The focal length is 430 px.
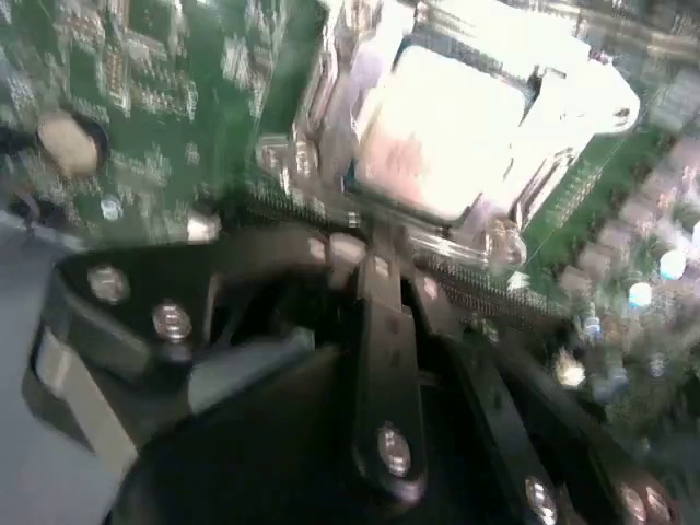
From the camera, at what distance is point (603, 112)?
0.126 metres

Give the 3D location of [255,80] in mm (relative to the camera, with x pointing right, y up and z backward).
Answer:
(-29, 57, -136)

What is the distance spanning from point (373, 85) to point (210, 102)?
0.179 ft

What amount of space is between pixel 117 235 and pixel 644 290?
0.203 metres

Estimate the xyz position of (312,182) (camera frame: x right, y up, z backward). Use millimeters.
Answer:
(-12, 26, -147)

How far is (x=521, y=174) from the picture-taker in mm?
136

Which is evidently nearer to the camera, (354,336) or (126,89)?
(354,336)

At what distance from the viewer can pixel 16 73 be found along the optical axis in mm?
144

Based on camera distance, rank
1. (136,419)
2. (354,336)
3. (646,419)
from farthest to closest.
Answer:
(646,419) → (354,336) → (136,419)

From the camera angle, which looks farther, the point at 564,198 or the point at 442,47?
the point at 564,198

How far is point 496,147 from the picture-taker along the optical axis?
0.431ft

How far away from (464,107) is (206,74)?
0.265 ft

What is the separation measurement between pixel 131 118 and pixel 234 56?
45 mm

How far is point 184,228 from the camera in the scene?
0.171m

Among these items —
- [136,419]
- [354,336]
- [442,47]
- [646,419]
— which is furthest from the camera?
[646,419]

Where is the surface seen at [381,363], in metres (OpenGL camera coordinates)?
(0.006, -0.019, -0.079)

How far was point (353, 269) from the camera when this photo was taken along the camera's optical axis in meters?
0.119

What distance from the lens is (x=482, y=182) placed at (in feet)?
0.453

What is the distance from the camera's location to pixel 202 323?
2.87 inches

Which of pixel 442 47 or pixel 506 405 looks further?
pixel 442 47

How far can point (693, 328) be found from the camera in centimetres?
16.9

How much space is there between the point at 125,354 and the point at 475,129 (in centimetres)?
10.9

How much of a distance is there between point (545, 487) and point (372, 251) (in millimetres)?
74
